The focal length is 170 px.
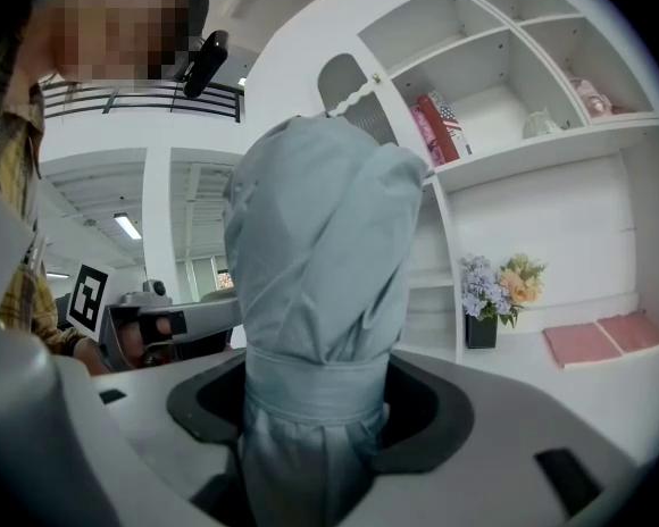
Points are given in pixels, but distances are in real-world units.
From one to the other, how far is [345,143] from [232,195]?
5.9 centimetres

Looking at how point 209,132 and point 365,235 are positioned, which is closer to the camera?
point 365,235

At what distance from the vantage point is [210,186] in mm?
1903

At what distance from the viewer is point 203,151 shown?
1.116 meters

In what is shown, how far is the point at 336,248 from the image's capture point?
59 mm

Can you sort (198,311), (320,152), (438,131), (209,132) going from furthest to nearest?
(209,132) > (438,131) > (198,311) > (320,152)

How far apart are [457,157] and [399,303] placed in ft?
1.572

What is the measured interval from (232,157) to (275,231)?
1.858 metres

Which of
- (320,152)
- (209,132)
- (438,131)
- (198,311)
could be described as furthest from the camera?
(209,132)

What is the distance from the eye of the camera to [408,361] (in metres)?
0.071

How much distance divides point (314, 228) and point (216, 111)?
95.96 inches

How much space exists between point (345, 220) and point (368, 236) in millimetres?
10

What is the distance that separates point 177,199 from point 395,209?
2.832 m

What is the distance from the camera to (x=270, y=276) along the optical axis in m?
0.063

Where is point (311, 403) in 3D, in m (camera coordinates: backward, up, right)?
(-0.057, -0.056, -0.006)

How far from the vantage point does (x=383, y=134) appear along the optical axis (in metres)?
0.374

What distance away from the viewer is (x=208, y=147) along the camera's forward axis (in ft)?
3.674

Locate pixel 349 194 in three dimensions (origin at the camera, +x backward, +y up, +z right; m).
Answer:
(-0.061, 0.025, 0.008)

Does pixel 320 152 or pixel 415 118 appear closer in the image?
pixel 320 152

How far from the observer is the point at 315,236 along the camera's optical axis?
60mm

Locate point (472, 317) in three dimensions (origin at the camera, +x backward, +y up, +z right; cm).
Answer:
(-38.9, -14.9, 39.1)

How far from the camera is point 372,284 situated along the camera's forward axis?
2.52 inches
